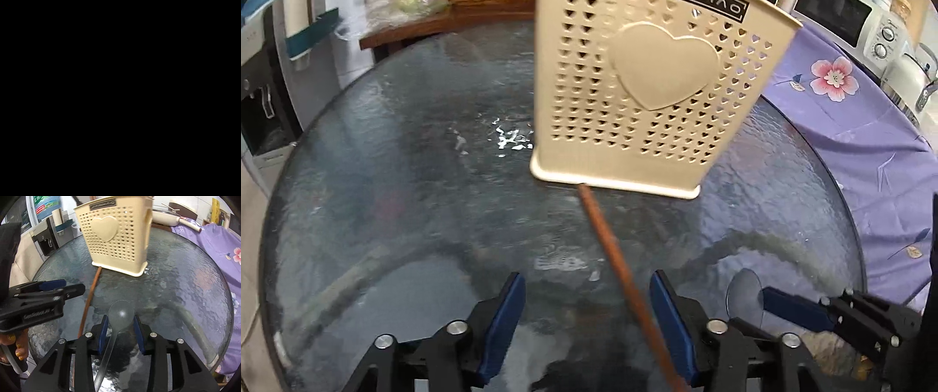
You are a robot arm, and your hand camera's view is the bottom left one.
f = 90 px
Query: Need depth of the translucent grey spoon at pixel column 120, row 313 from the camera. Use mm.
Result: 125mm.
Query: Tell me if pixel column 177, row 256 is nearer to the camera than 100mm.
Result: No.
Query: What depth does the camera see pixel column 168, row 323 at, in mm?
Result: 128mm.
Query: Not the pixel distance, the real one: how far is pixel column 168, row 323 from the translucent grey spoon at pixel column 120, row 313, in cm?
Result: 7.9cm.
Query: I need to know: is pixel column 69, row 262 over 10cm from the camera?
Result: Yes.
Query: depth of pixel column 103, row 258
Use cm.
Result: 19.5cm.
